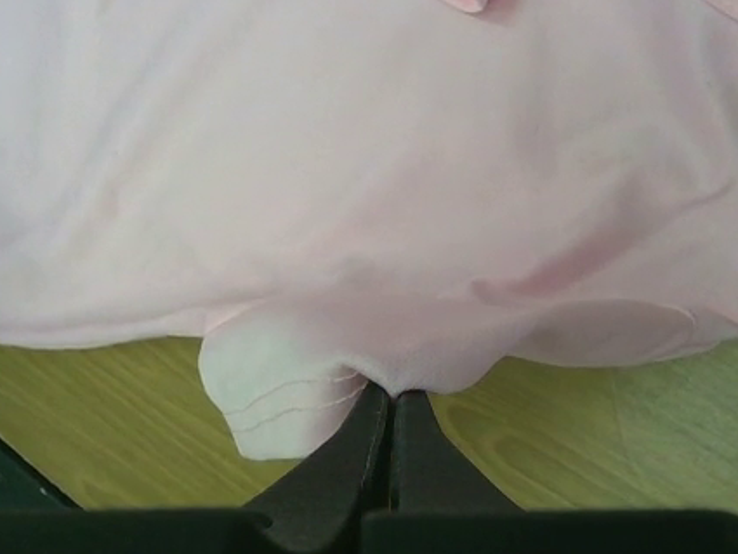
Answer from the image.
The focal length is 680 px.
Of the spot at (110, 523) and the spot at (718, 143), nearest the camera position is the spot at (110, 523).
